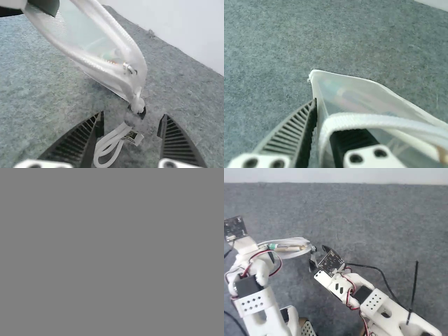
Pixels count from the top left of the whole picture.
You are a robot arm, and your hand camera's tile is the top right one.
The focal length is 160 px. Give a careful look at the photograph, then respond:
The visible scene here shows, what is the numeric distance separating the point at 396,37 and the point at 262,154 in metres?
0.309

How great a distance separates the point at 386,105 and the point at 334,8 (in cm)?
22.7

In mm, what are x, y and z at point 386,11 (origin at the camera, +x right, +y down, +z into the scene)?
(106, -155, 332)

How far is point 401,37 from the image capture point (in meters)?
0.311

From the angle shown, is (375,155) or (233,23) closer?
(375,155)

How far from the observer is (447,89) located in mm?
274

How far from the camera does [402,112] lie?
257mm

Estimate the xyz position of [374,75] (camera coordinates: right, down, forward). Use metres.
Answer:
(0.069, -0.018, 0.284)

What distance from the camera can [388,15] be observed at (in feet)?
1.079

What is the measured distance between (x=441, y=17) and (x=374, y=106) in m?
0.247

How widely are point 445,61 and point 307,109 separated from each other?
29.1cm

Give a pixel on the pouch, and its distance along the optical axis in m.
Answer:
(364,98), 0.261 m

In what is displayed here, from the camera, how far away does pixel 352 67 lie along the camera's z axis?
11.39 inches

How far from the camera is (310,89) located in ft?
0.900

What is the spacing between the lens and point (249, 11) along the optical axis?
0.330 metres

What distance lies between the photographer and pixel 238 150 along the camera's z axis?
0.788ft

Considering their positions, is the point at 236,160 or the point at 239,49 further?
the point at 239,49
